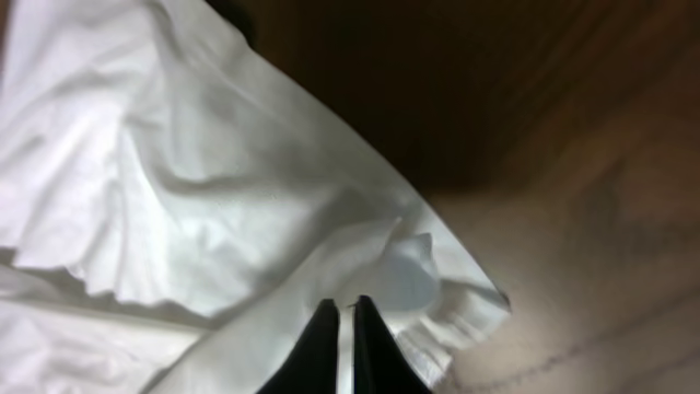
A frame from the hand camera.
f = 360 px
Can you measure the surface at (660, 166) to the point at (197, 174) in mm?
About 202 millimetres.
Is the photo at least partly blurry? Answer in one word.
Yes
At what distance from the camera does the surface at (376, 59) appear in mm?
Roughly 154 millimetres.
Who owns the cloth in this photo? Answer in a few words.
Can't tell from the photo.
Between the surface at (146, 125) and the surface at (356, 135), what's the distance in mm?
116 millimetres or so.
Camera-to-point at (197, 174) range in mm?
About 187 millimetres from the camera.
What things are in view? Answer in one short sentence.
Crumpled white cloth, a brown surface and the dark tips of a gripper are in view.
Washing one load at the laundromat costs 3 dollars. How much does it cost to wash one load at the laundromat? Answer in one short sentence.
Washing one load costs 3 dollars.
